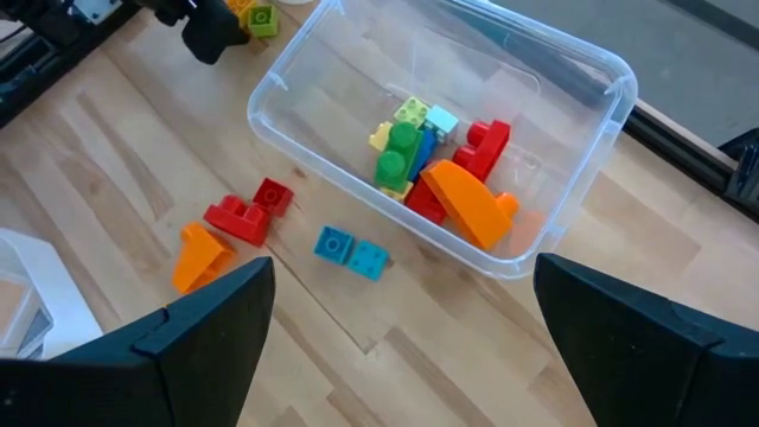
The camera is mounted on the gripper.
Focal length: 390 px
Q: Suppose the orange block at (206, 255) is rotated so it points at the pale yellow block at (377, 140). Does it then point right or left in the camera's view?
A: right
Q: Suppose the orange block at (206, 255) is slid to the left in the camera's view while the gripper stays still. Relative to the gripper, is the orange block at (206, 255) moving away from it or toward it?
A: away from it
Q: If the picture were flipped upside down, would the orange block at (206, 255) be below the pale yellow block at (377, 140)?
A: no
